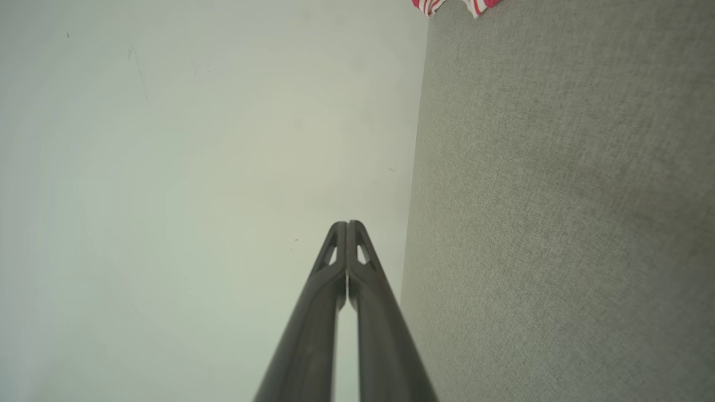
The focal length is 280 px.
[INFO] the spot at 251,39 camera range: 505 mm
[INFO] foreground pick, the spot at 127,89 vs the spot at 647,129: the spot at 647,129
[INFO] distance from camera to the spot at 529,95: 172 mm
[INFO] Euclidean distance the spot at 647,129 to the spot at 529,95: 77 mm
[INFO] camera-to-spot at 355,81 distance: 546 mm
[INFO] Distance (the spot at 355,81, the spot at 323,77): 65 mm
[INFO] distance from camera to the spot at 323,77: 540 mm
